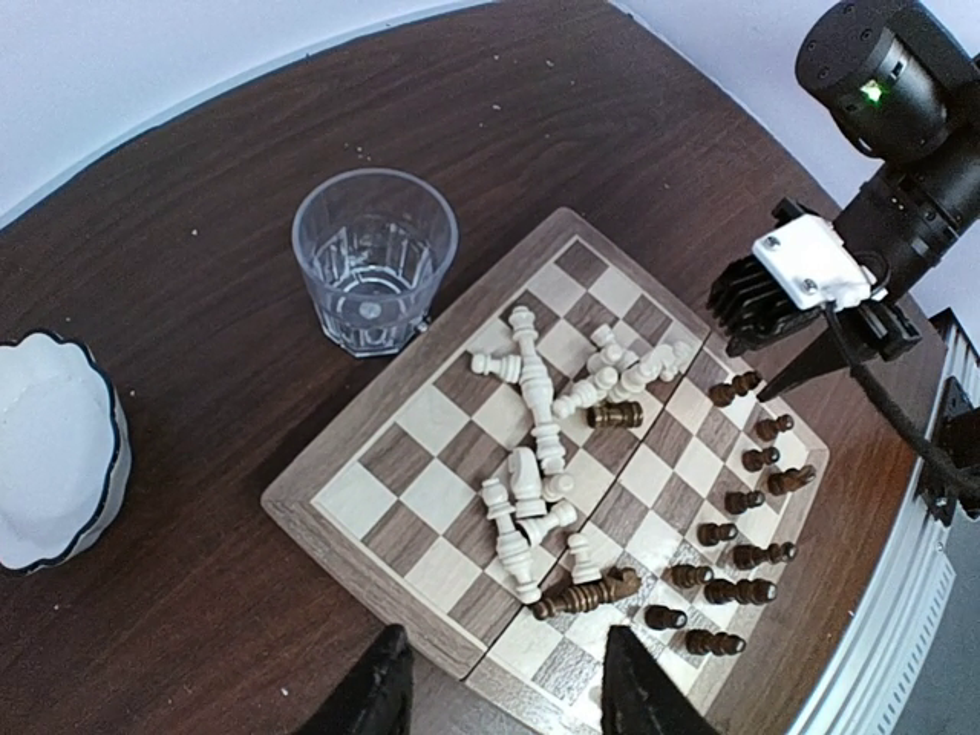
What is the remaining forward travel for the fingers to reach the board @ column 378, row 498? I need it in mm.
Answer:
150 mm.
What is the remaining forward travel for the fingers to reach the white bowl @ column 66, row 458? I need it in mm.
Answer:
127 mm.
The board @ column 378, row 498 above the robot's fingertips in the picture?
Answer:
Yes.
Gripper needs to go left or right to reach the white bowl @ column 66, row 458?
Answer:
Left.
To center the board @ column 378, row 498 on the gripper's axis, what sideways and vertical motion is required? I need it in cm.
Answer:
Left 6.9 cm and down 7.7 cm.
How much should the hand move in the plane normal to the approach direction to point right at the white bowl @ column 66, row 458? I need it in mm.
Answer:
Left 266 mm and down 51 mm.
